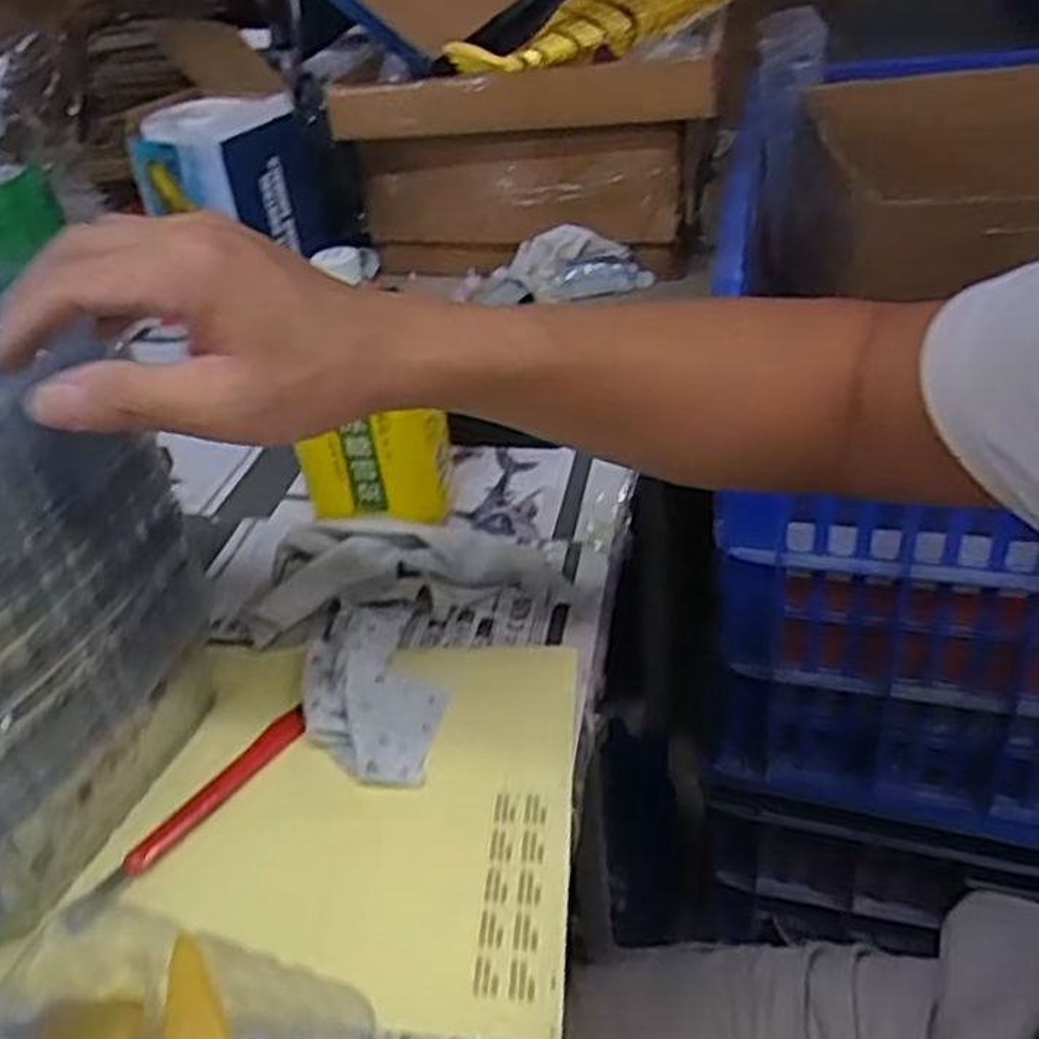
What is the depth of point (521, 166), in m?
0.900
